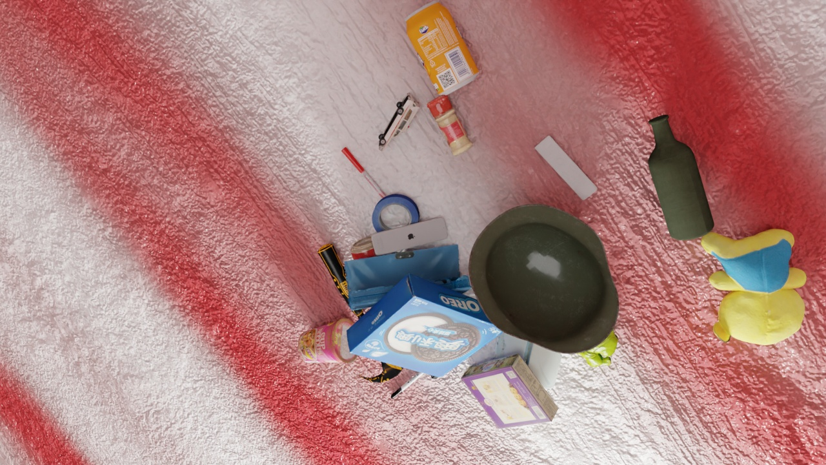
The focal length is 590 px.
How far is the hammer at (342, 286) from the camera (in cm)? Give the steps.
Edges: (317, 251), (388, 380)
Real span across the view ≈ 31.0 cm
Span in pixels = √((388 − 317)² + (380 − 251)²) = 147 px
Depth = focal length × real span ÷ span in pixels = 590 × 31.0 ÷ 147 = 124.4 cm
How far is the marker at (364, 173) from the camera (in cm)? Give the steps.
Edges: (343, 148), (384, 197)
Real span across the view ≈ 12.6 cm
Span in pixels = √((384 − 343)² + (197 − 148)²) = 64 px
Depth = focal length × real span ÷ span in pixels = 590 × 12.6 ÷ 64 = 116.2 cm
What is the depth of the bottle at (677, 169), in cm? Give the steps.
Edges: (659, 116), (693, 239)
Real span across the view ≈ 21.1 cm
Span in pixels = √((693 − 659)² + (239 − 116)²) = 128 px
Depth = focal length × real span ÷ span in pixels = 590 × 21.1 ÷ 128 = 97.3 cm
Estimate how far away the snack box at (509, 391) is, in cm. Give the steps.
Edges: (485, 361), (532, 424)
Real span across the view ≈ 15.9 cm
Span in pixels = √((532 − 485)² + (424 − 361)²) = 79 px
Depth = focal length × real span ÷ span in pixels = 590 × 15.9 ÷ 79 = 118.7 cm
